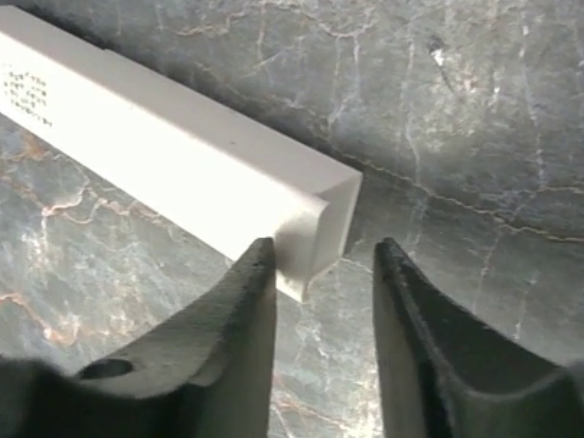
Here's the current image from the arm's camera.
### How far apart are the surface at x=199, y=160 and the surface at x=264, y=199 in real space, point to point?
~0.022 m

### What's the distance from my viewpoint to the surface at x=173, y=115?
~0.166 m

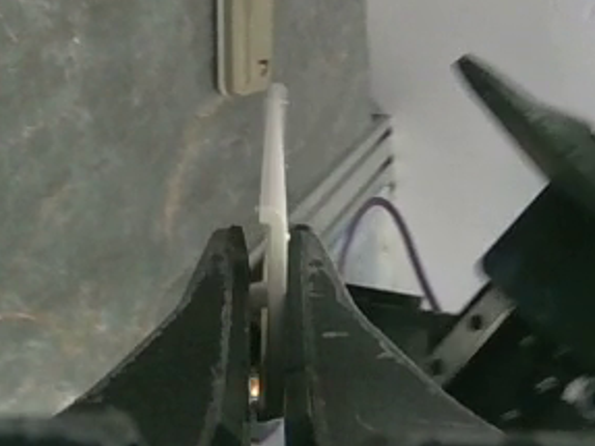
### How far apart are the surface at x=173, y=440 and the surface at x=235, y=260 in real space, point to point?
~0.056 m

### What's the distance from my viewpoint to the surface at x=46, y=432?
~0.035 m

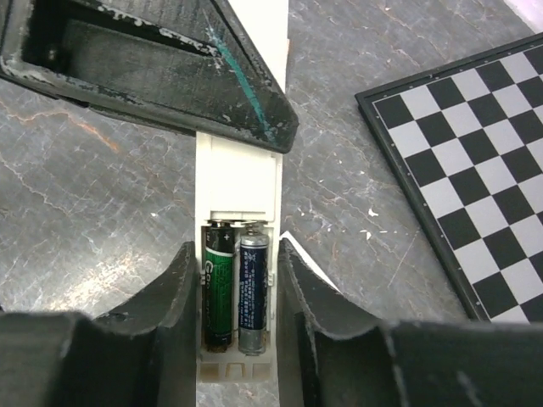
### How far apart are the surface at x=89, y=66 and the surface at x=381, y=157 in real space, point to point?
~0.363 m

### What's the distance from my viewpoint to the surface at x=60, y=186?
~0.352 m

